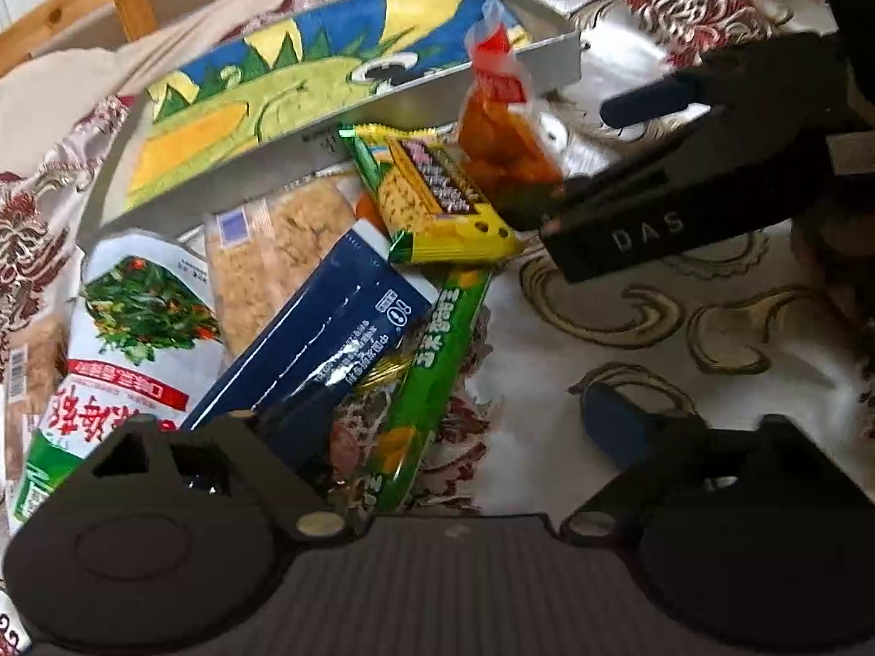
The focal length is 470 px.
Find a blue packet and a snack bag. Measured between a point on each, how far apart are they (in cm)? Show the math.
Blue packet: at (351, 312), depth ≈ 16.9 cm
Snack bag: at (434, 213), depth ≈ 18.4 cm
Difference in the image plane ≈ 4.9 cm
Depth difference = 18.4 - 16.9 = 1.5 cm
Total distance = sqrt(difference in the image plane^2 + depth difference^2) = sqrt(4.9^2 + 1.5^2) = 5.1 cm
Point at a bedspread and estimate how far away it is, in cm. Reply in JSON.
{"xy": [730, 329], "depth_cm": 15.8}
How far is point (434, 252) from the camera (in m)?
0.176
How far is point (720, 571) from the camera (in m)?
0.044
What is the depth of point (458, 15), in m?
0.370
